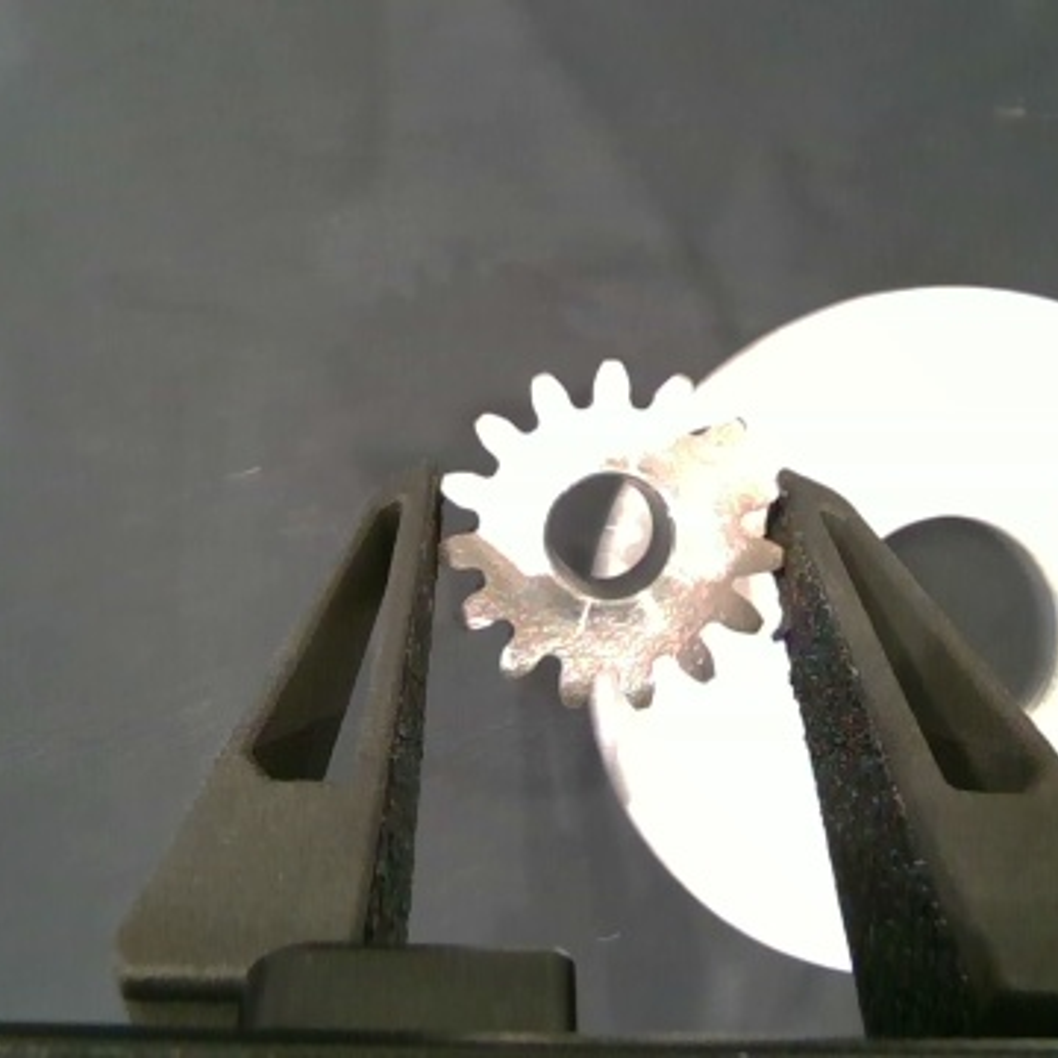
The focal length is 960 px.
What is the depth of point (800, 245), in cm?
18.8
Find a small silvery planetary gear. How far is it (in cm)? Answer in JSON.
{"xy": [598, 621], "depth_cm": 11.5}
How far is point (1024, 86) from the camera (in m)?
0.19
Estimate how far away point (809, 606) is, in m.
0.10
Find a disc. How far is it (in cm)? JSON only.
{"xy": [930, 398], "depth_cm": 18.4}
